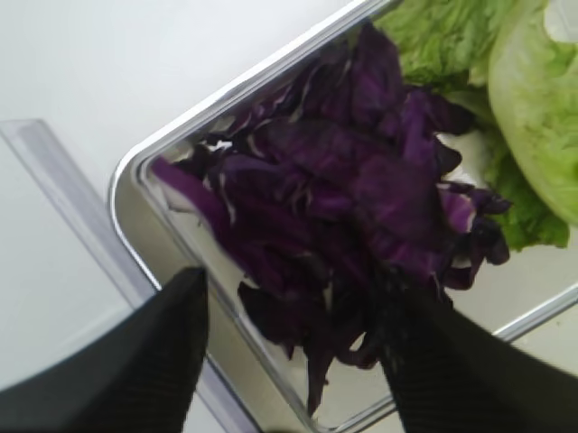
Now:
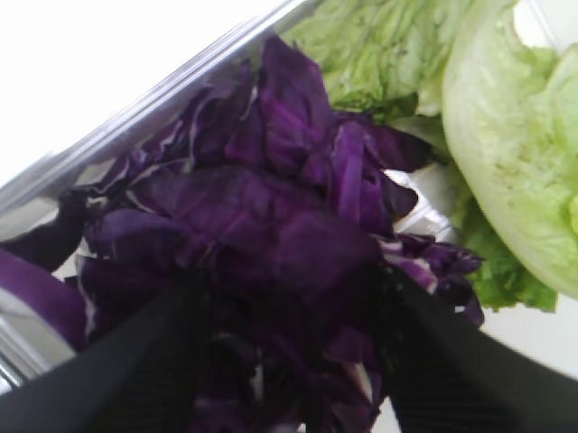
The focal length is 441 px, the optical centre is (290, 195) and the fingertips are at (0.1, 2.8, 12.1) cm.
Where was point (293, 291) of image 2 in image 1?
[369, 212]
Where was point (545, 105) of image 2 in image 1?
[564, 85]
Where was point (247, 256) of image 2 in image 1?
[335, 185]
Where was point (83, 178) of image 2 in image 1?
[216, 127]
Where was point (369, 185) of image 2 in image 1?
[426, 142]
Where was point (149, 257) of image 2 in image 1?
[257, 189]
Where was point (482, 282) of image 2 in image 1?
[509, 227]
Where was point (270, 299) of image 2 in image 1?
[349, 219]
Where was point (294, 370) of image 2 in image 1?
[357, 285]
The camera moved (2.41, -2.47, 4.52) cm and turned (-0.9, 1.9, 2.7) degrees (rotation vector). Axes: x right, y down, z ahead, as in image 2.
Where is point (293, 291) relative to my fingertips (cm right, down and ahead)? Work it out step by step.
In image 1: (369, 212)
Lens distortion: small
Without the rotation = (369, 212) rotated by (0.9, -1.9, -2.7) degrees = (355, 202)
Parallax in y = 202 - 291 = -89 px
Pixels from centre = 202 - 195 = 7 px
Depth = (focal length × move down - pixels from centre × move ahead) / parallax = (441 × (-2.47) - 7 × 4.52) / (-89) = (-1089.27 - 31.64) / (-89) = -1120.91 / (-89) = 12.6 cm
Right of the camera = (x - centre x) × depth / focal length = (293 - 290) × 12.6 / 441 = 0.1 cm
Down from the camera = (y - centre y) × depth / focal length = (291 - 195) × 12.6 / 441 = 2.7 cm
Offset = (right, down, depth) - fingertips = (0.1, 2.7, 12.6) - (0.1, 2.8, 12.1) = (0.0, -0.1, 0.5) cm
If I closed now, would that point be between the fingertips? yes
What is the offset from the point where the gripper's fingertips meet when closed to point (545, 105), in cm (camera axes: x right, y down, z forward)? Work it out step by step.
In image 1: (564, 85)
Lens distortion: small
Without the rotation = (564, 85) rotated by (0.9, -1.9, -2.7) degrees = (540, 68)
Parallax in y = 68 - 105 = -37 px
Pixels from centre = 68 - 195 = -127 px
Depth = (focal length × move down - pixels from centre × move ahead) / parallax = (441 × (-2.47) - (-127) × 4.52) / (-37) = (-1089.27 - (-574.04)) / (-37) = -515.23 / (-37) = 13.9 cm
Right of the camera = (x - centre x) × depth / focal length = (545 - 290) × 13.9 / 441 = 8.0 cm
Down from the camera = (y - centre y) × depth / focal length = (105 - 195) × 13.9 / 441 = -2.8 cm
Offset = (right, down, depth) - fingertips = (8.0, -2.8, 13.9) - (0.1, 2.8, 12.1) = (7.9, -5.6, 1.8) cm
If I closed now, would that point be between the fingertips? no
